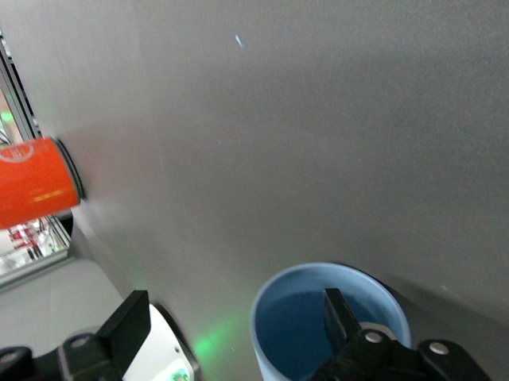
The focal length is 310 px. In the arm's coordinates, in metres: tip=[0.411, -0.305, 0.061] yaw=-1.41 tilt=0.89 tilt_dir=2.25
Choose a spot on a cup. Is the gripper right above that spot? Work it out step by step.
Cup: at (290, 343)
Spot straight below the gripper: (264, 290)
Error right in the picture ≈ 0.018 m
Error up in the picture ≈ -0.033 m
Picture right, in the arm's axes = (cos(yaw), sin(yaw)) = (cos(-1.41), sin(-1.41)) = (0.160, -0.987)
Picture up, in the arm's axes = (-sin(yaw), cos(yaw)) = (0.987, 0.160)
Move = error right × picture right + error up × picture up = 0.018 × (0.160, -0.987) + (-0.033) × (0.987, 0.160) = (-0.030, -0.023) m
Target = tip + move = (0.411, -0.305) + (-0.030, -0.023) = (0.381, -0.328) m
Length of the move = √((-0.030)² + (-0.023)²) = 0.038 m
Lined up (within 0.02 m)? 0.038 ≥ 0.02, so no
